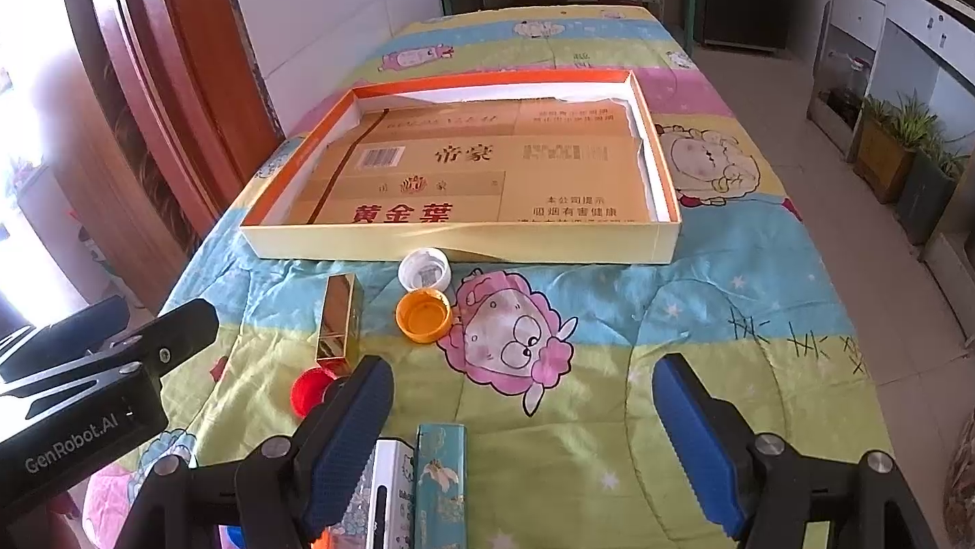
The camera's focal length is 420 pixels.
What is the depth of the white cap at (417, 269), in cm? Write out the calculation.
True size ≈ 3.2 cm
Edge pixels: (398, 269), (449, 269)
Size in pixels = 449 − 398 = 51 px
Depth = focal length × true size / size in pixels = 420 × 3.2 / 51 = 26.4 cm
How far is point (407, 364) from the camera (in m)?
0.21
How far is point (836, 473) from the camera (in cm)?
5.9
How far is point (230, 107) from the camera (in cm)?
34.0
